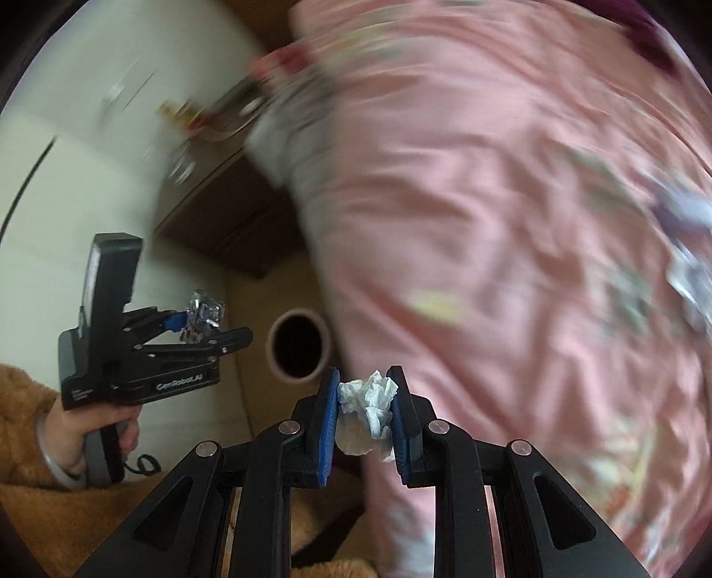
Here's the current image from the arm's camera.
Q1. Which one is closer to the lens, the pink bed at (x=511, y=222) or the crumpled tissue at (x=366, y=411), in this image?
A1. That's the crumpled tissue.

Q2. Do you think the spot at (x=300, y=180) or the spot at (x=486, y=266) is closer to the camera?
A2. The spot at (x=486, y=266).

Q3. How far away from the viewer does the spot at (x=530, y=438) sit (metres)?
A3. It's about 0.181 m away.

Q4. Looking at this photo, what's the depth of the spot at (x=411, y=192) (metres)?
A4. 0.242 m, roughly.

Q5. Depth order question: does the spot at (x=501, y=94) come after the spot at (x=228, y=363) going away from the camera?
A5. no

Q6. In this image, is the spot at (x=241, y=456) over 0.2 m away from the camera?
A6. no

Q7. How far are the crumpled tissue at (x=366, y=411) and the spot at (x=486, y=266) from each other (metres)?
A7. 0.176 m or so.

